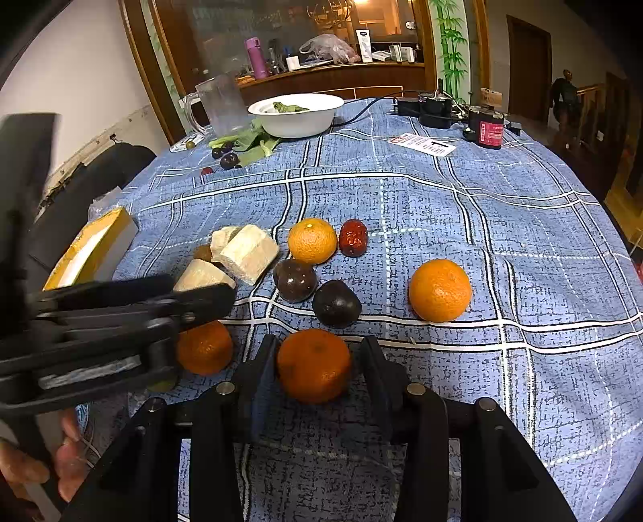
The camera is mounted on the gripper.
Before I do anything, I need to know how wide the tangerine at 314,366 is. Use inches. That'd be about 1.3 in.
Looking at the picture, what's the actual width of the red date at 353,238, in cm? Somewhere near 2.0 cm.
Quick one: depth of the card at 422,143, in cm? The camera is 27.6 cm from the card at 422,143.
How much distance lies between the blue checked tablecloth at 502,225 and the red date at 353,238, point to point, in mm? Estimated: 130 mm.
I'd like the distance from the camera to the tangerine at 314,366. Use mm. Approximately 99 mm.
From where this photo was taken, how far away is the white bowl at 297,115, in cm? Roughly 28.6 cm from the viewpoint.
